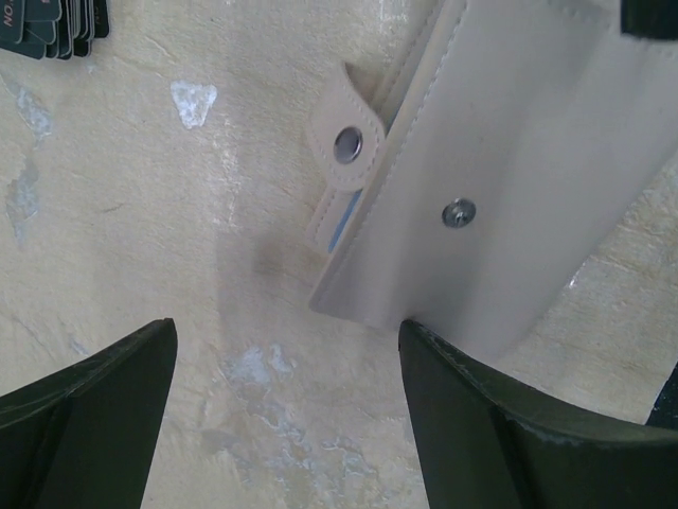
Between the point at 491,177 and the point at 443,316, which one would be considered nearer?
the point at 491,177

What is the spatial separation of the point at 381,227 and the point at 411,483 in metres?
0.136

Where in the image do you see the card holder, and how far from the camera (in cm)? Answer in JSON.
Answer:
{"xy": [512, 180], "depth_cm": 12.0}

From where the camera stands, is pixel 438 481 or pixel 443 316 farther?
pixel 443 316

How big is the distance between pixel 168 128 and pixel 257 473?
0.163 metres

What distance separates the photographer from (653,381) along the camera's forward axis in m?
0.164

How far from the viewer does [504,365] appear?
0.565 ft

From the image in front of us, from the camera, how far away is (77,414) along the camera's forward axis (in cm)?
8.1

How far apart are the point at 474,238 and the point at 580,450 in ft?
0.263

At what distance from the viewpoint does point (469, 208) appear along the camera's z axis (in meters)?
0.122

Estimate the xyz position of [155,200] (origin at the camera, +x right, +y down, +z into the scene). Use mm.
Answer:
(-72, -21, 174)

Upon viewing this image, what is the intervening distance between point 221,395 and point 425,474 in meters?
0.113

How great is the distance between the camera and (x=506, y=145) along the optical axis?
0.373 feet

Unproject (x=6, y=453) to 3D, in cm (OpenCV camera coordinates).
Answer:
(-4.8, 2.9, 6.2)

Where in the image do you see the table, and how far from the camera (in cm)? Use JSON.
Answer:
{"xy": [66, 264], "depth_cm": 19.4}

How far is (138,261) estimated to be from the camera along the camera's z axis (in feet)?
0.609

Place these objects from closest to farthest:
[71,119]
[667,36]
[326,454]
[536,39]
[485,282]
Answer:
[667,36], [536,39], [485,282], [71,119], [326,454]

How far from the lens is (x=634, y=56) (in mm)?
106

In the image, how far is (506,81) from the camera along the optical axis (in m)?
0.105
